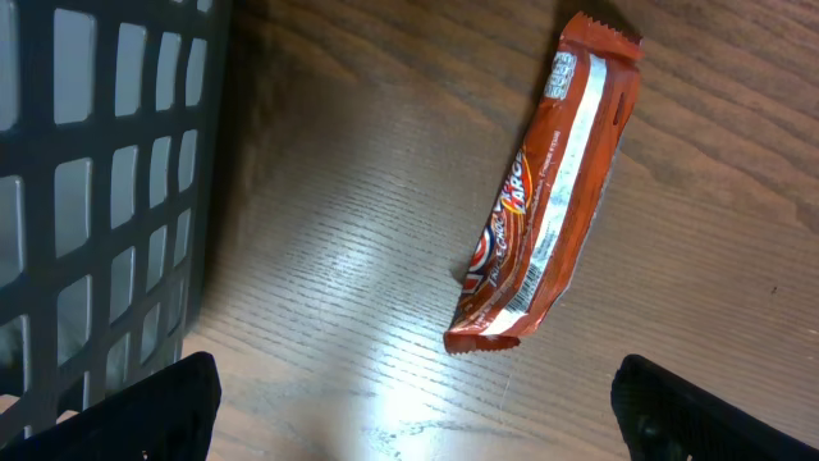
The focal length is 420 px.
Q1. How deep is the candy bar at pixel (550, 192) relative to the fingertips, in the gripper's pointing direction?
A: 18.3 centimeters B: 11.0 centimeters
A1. B: 11.0 centimeters

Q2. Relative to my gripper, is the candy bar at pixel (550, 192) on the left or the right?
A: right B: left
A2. A: right

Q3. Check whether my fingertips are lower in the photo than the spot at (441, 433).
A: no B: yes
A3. A: no

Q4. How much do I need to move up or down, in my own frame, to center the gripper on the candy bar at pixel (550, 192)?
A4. 0.3 centimeters up

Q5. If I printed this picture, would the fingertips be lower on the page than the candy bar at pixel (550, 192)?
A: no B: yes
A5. B: yes

